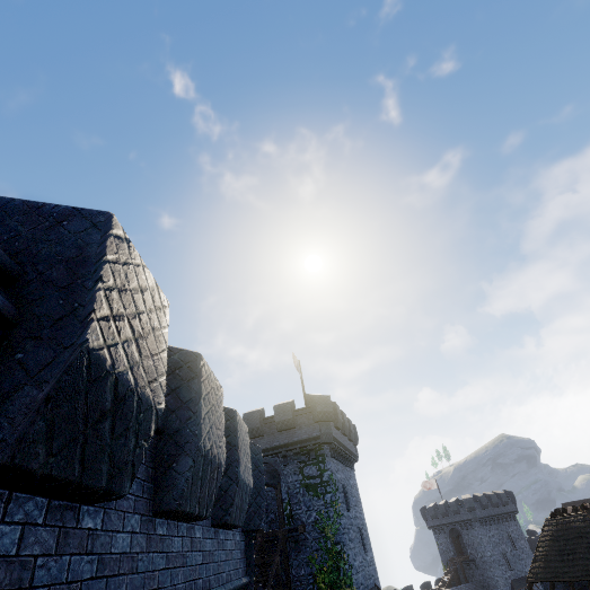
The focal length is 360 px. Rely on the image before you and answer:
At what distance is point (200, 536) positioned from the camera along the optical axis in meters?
5.33

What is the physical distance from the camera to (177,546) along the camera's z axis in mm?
4437

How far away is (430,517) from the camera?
213ft

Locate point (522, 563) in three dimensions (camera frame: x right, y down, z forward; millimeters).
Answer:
(34540, 40730, 57555)

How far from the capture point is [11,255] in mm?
2536

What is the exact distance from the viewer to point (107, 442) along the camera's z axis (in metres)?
2.50

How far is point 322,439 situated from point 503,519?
178 feet

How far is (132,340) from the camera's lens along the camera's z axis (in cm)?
278

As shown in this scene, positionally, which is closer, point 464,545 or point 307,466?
point 307,466

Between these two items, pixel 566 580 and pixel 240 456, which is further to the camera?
pixel 566 580

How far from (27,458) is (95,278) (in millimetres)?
1089

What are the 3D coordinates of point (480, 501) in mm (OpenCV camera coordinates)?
(29323, 32756, 59612)

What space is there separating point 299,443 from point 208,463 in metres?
22.8

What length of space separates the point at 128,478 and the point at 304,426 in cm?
2473

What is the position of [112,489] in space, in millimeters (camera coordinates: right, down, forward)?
(-1323, 1399, 2644)

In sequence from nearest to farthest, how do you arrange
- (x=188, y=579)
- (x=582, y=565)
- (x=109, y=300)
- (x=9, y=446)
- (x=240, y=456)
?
(x=9, y=446), (x=109, y=300), (x=188, y=579), (x=240, y=456), (x=582, y=565)

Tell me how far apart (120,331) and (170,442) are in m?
2.21

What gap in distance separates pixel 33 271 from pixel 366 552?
103 ft

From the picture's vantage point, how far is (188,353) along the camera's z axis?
192 inches

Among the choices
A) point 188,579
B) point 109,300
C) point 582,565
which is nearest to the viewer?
point 109,300

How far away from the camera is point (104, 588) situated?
2858 mm

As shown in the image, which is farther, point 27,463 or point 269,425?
point 269,425

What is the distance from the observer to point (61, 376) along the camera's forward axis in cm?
201
